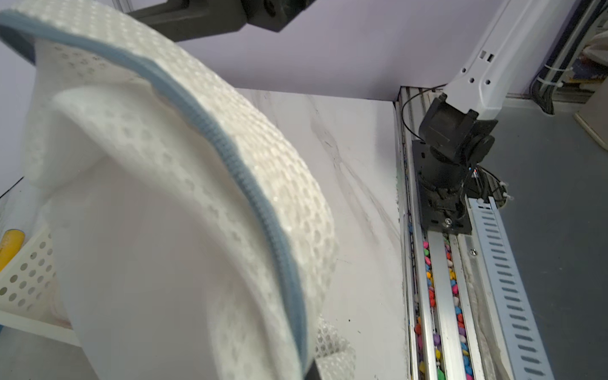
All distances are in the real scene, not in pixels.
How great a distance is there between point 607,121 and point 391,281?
0.545 meters

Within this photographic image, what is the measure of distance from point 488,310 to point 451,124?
232 mm

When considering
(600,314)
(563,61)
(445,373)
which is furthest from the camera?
(563,61)

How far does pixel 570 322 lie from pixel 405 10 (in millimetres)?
575

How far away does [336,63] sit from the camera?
722 millimetres

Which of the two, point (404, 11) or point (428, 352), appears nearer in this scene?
point (428, 352)

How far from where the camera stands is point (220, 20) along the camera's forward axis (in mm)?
126

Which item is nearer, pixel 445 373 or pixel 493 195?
pixel 445 373

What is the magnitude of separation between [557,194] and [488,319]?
27.7cm

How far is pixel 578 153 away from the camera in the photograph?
587 mm

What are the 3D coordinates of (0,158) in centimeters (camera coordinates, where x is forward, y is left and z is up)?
(47.7, 55.4, 5.4)

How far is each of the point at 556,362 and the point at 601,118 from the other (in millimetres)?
488

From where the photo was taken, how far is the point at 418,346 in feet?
1.231

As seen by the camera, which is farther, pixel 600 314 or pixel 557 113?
pixel 557 113

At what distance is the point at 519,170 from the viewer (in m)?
0.556

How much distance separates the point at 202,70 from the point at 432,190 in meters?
0.504

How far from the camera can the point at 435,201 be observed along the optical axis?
0.493 metres

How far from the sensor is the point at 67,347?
1.129 feet

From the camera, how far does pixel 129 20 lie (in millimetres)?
67

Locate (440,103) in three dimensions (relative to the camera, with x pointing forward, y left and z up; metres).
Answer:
(0.416, -0.190, 0.116)

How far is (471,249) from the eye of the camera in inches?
17.76

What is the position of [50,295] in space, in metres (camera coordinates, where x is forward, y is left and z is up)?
(0.372, 0.345, -0.134)

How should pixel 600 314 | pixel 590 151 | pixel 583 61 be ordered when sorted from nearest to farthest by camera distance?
pixel 600 314
pixel 590 151
pixel 583 61
